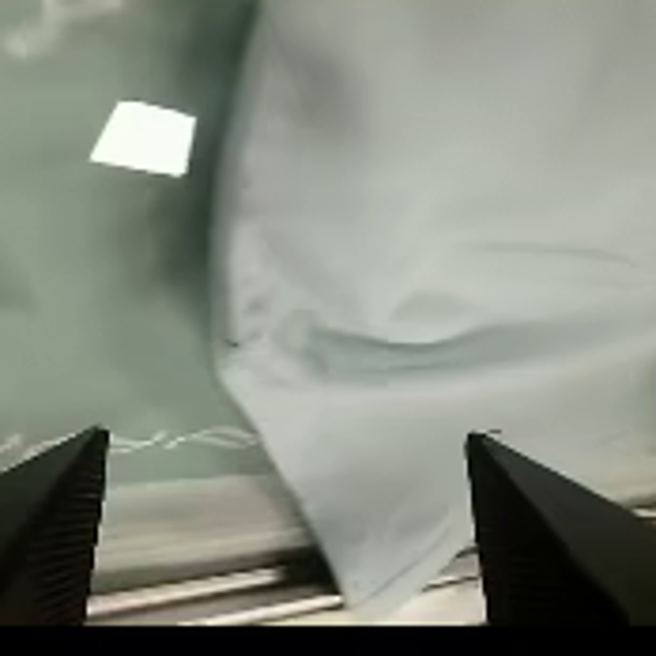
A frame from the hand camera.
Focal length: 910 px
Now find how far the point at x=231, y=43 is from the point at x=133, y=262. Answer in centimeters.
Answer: 5.9
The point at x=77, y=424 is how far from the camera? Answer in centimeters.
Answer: 24.7
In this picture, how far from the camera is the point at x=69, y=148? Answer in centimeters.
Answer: 18.8
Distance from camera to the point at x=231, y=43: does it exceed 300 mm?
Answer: No
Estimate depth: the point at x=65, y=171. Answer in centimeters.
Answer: 19.1
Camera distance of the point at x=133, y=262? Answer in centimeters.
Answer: 21.7
